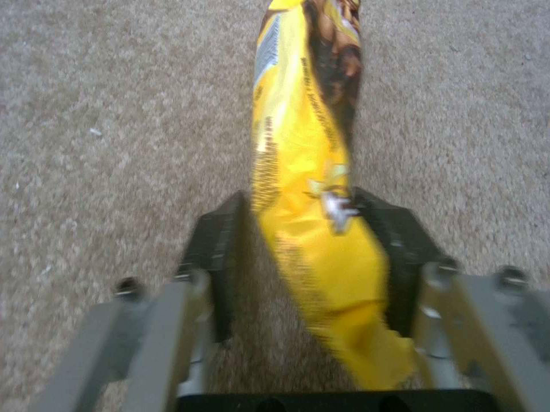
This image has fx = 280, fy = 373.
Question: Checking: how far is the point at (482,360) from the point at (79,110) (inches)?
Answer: Around 7in.

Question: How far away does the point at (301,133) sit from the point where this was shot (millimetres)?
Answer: Around 112mm.

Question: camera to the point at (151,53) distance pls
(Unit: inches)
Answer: Around 7in.

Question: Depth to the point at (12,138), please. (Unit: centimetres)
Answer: Around 13cm.

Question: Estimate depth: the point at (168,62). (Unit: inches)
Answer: Around 7in.

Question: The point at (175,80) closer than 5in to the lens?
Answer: No.

